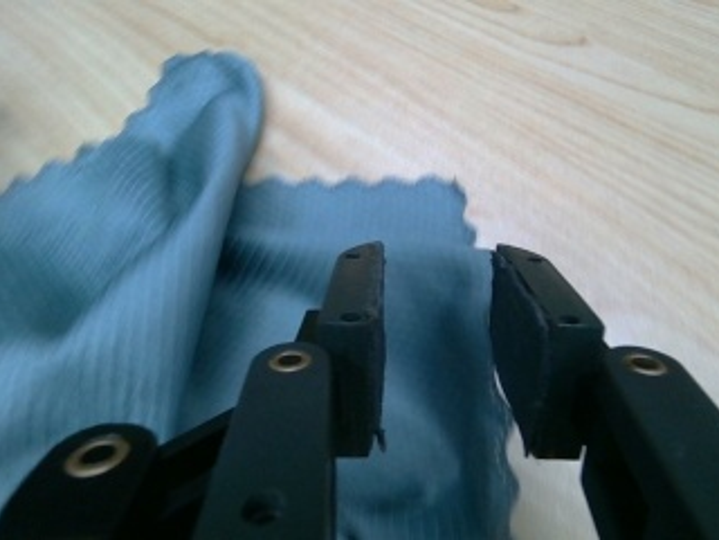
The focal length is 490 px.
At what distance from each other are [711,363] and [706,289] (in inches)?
0.94

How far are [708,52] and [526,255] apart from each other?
16.2 cm

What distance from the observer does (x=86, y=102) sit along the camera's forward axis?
20.2cm

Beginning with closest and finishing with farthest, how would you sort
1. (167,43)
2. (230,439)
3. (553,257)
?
(230,439) < (553,257) < (167,43)

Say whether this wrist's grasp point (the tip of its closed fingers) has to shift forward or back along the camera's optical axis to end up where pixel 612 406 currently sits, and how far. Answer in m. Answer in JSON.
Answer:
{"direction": "back", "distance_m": 0.048}

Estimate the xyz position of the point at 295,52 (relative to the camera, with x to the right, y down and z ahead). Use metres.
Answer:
(-0.026, -0.090, 0.204)

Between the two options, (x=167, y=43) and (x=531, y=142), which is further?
(x=167, y=43)

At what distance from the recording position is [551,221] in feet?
0.515

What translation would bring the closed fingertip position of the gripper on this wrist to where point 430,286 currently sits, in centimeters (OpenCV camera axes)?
(0.2, -0.2, 2.4)

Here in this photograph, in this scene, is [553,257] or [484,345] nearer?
[484,345]

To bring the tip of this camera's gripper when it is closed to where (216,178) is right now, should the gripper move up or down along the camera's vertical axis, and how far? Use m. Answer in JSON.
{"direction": "up", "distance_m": 0.036}

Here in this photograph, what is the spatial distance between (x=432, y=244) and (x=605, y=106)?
3.69 inches

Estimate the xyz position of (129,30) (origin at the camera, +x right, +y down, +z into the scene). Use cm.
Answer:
(-10.0, -10.4, 22.0)

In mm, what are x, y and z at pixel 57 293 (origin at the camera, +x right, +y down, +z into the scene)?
(-90, 7, 153)

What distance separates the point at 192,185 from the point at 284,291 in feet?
0.174

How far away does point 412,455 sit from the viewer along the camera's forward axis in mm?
105

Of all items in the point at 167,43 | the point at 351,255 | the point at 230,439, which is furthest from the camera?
the point at 167,43

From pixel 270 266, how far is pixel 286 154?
0.161 ft

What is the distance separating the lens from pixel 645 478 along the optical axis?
0.053 m

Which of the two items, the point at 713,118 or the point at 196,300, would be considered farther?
the point at 713,118

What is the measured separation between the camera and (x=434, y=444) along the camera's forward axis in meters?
0.109

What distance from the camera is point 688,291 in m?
0.141

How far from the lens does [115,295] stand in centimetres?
12.3

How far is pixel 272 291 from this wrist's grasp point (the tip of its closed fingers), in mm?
58

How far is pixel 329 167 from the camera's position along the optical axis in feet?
0.575

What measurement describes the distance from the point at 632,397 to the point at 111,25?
24.9 cm

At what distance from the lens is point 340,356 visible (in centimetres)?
7.6
